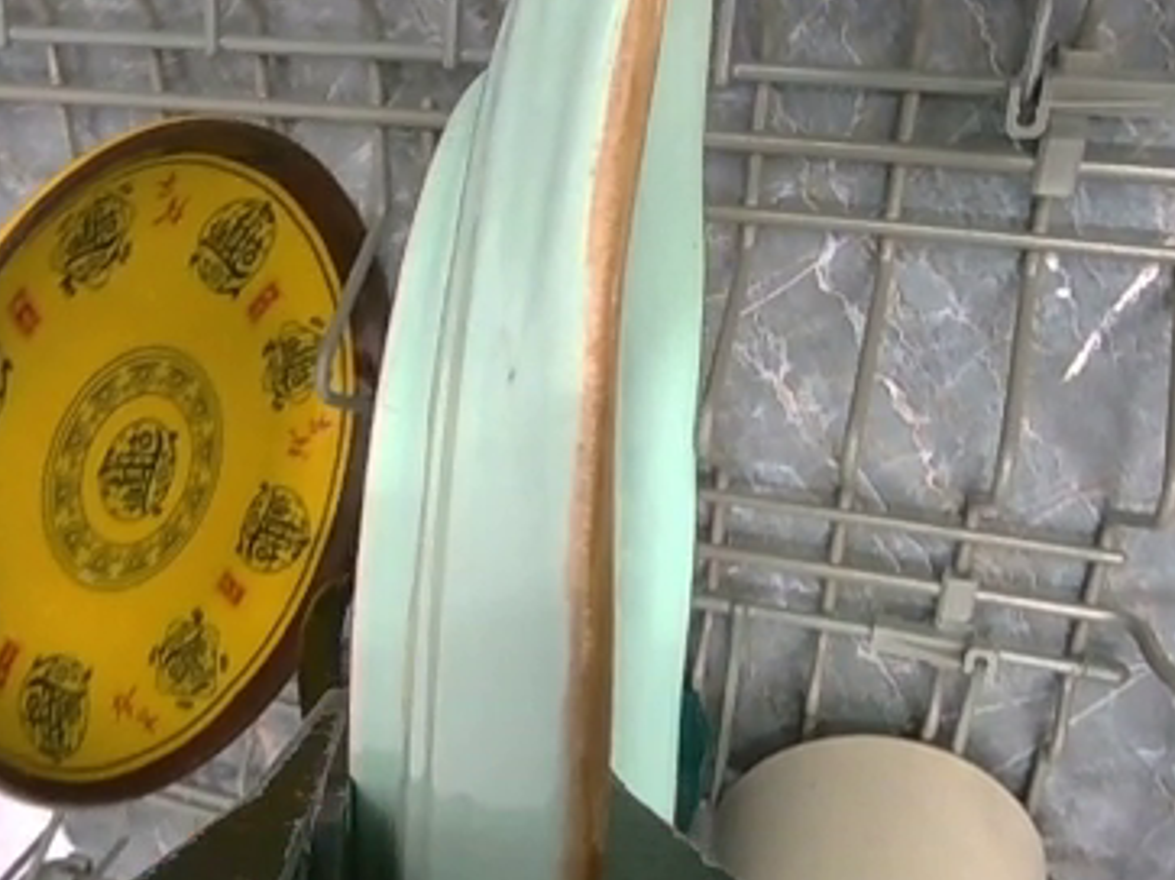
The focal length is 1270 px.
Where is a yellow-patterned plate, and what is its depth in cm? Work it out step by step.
Location: (127, 480)
Edge pixels: (127, 137), (127, 797)
Size in pixels = 797 − 137 = 660 px
Real size ≈ 14.1 cm
Distance = focal length × real size / size in pixels = 1270 × 14.1 / 660 = 27.1 cm
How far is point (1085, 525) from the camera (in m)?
0.29
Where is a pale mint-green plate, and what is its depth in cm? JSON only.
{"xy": [522, 577], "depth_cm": 9.8}
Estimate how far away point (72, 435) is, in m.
0.26
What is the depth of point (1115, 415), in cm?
27.1
